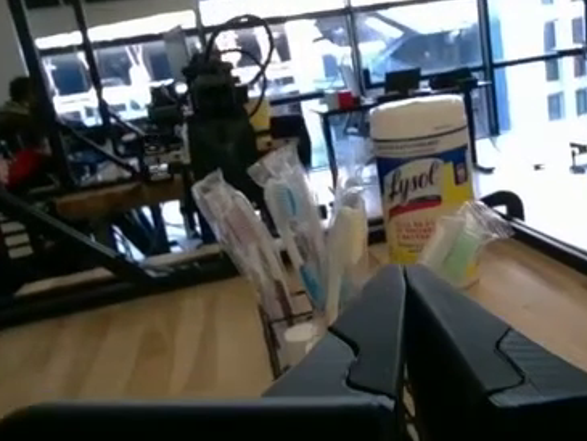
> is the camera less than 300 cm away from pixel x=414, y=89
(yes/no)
No
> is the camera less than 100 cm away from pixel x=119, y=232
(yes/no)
No
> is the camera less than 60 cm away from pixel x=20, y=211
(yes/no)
No
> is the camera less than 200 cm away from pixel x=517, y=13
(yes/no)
No
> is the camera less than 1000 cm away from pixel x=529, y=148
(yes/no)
Yes
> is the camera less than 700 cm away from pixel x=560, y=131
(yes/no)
Yes
